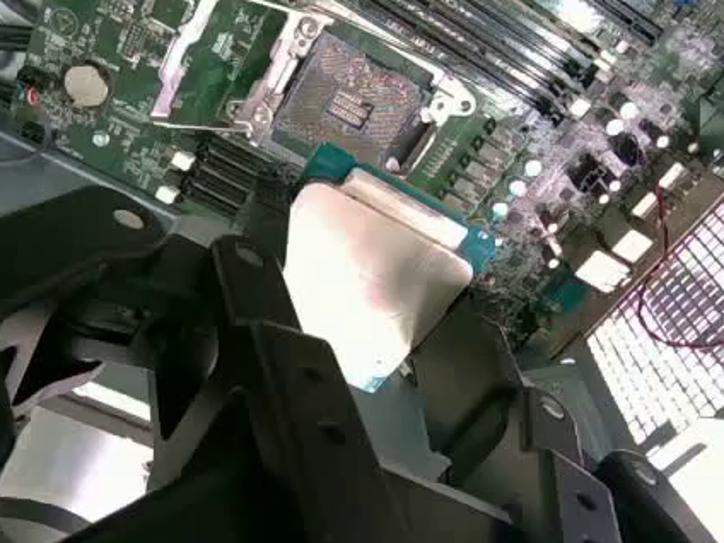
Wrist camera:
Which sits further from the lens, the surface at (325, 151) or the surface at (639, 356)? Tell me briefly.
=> The surface at (639, 356), it's more distant.
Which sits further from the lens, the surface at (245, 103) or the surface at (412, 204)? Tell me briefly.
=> The surface at (245, 103), it's more distant.
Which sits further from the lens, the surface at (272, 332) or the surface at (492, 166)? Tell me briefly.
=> The surface at (492, 166), it's more distant.
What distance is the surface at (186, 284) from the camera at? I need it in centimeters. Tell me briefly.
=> 10.3 cm or so.
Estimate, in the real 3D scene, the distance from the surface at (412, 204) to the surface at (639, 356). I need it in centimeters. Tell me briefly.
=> About 22.4 cm, straight-line.
